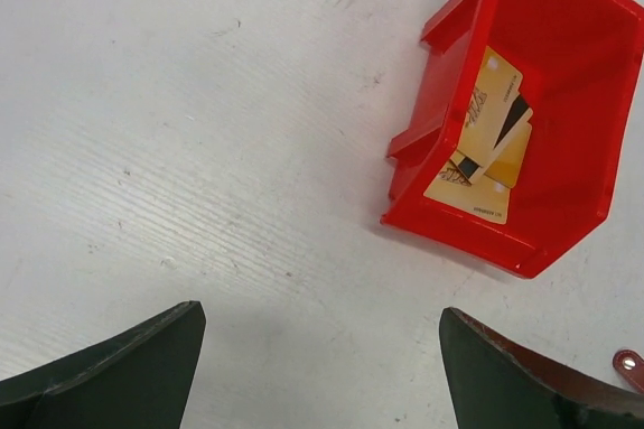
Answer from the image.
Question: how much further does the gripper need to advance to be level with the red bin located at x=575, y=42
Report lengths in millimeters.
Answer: 234 mm from the fingertips.

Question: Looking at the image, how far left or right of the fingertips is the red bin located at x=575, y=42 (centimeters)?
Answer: Roughly 16.9 cm to the right for the red bin located at x=575, y=42.

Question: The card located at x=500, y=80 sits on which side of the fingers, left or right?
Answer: The answer is right.

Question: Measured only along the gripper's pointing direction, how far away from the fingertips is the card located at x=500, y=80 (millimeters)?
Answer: Looks like 231 mm.

